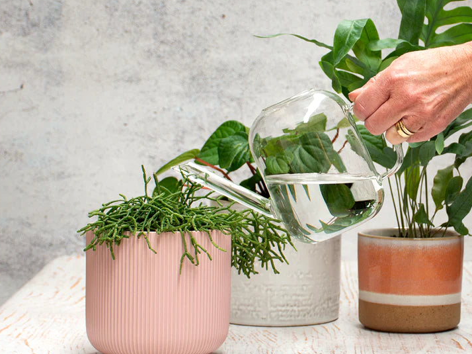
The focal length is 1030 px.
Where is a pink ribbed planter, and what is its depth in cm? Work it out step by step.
Pixel: (157, 301)
Edges: (85, 310), (229, 291)
Size in the image = sqrt((229 - 85)**2 + (310 - 291)**2) = 145 px
Actual size ~ 12.7 cm
Depth = focal length * actual size / size in the image = 1030 * 12.7 / 145 = 90.2 cm
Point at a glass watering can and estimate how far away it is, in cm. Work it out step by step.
Pixel: (308, 167)
Edges: (174, 167), (395, 171)
Size in the image = sqrt((395 - 174)**2 + (171 - 167)**2) = 221 px
Actual size ~ 19.2 cm
Depth = focal length * actual size / size in the image = 1030 * 19.2 / 221 = 89.5 cm
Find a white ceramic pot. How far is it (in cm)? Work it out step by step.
Pixel: (291, 288)
Edges: (231, 315), (340, 267)
Size in the image = sqrt((340 - 231)**2 + (315 - 267)**2) = 119 px
Actual size ~ 12.6 cm
Depth = focal length * actual size / size in the image = 1030 * 12.6 / 119 = 109.1 cm
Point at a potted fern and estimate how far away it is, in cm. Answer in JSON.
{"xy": [416, 186], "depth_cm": 110.6}
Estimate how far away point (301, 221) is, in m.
0.89
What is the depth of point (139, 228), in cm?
91.0
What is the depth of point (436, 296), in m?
1.05
